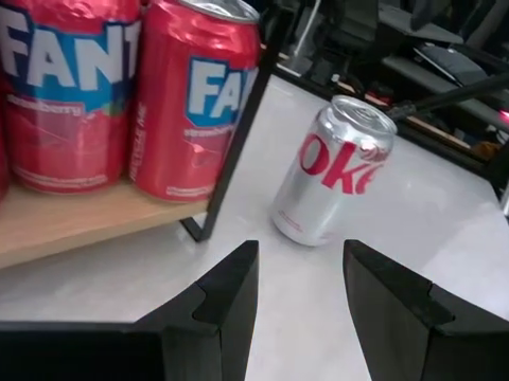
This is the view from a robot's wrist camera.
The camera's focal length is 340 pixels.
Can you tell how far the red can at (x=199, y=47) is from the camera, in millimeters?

164 millimeters

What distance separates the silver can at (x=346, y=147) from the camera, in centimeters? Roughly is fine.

25 centimeters

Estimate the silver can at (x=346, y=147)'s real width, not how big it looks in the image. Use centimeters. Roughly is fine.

6 centimeters

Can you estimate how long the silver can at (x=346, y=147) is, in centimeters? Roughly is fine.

13 centimeters

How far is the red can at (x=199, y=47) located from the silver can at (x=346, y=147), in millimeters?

130 millimeters

